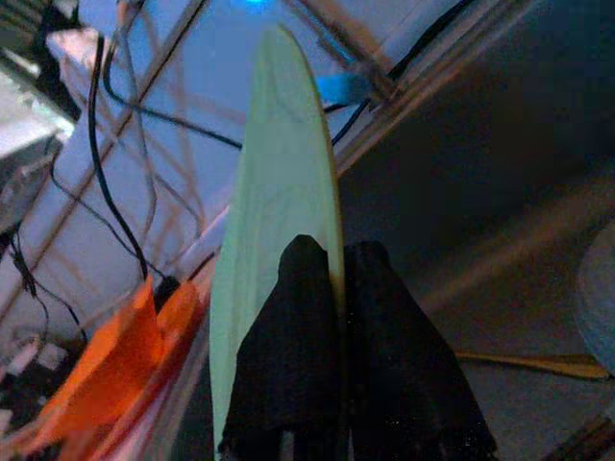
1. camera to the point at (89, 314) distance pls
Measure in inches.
approximately 26.1 in
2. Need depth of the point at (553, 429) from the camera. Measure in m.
approximately 0.271 m
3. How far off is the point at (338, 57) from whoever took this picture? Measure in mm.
approximately 369 mm
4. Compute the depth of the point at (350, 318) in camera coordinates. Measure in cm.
approximately 7.4 cm
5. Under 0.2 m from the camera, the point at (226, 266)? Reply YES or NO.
NO
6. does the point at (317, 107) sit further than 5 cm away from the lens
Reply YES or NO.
YES
